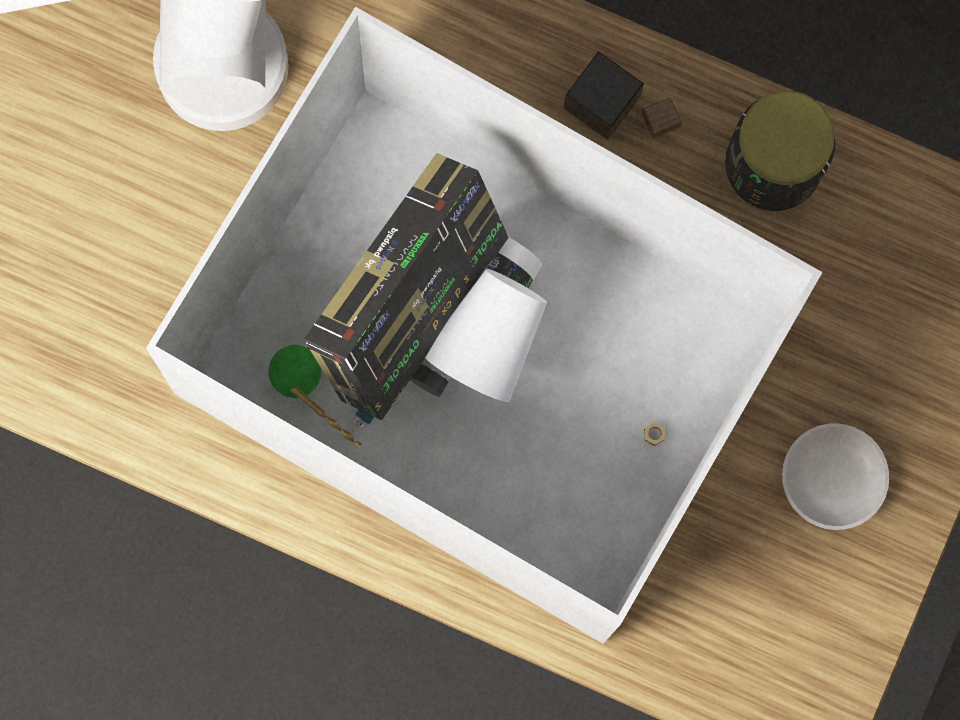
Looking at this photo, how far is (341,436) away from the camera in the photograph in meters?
2.245

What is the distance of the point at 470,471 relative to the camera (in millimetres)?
2241

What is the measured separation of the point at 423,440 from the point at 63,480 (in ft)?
2.790

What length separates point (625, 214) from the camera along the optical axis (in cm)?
219.7

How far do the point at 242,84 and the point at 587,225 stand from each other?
0.310m

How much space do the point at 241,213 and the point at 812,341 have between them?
19.58 inches

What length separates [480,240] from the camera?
2152mm

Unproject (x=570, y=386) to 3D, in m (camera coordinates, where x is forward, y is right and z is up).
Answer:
(2.254, 0.073, -0.021)

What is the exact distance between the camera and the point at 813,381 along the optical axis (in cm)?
226.0

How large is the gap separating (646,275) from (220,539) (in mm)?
865

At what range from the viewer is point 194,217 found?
227.6 centimetres

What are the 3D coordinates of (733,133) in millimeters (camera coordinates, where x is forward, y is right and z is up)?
(2244, 205, 183)

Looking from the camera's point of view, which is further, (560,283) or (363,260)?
(560,283)

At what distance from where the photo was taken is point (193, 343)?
85.80 inches

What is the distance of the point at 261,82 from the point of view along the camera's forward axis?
7.149 ft

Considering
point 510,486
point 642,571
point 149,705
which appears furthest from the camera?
point 149,705

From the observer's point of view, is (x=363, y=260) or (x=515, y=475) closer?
(x=363, y=260)
